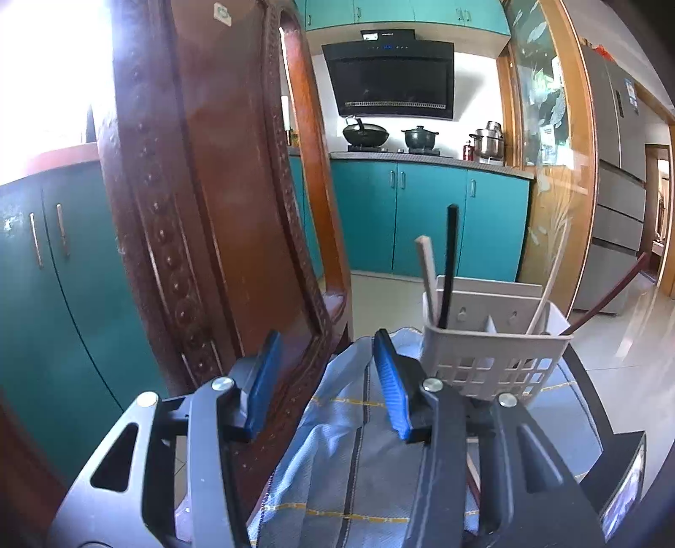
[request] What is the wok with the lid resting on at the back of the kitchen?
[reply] The stove on the counter
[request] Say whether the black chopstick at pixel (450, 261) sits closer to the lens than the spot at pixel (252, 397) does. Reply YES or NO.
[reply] NO
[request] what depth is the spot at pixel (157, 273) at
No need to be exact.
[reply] 94 mm
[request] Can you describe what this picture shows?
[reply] Two black gripper jaws with blue tips reach into a kitchen scene with a carved brown wooden chair, a light plastic basket of sticks on a blue cloth, and teal cabinets behind.
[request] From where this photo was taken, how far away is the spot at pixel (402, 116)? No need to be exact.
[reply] 1619 mm
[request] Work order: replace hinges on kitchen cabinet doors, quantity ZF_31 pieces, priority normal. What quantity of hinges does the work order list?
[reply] ZF_31 pieces
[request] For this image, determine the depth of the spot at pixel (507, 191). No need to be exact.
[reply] 1185 mm
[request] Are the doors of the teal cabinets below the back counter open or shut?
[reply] Shut
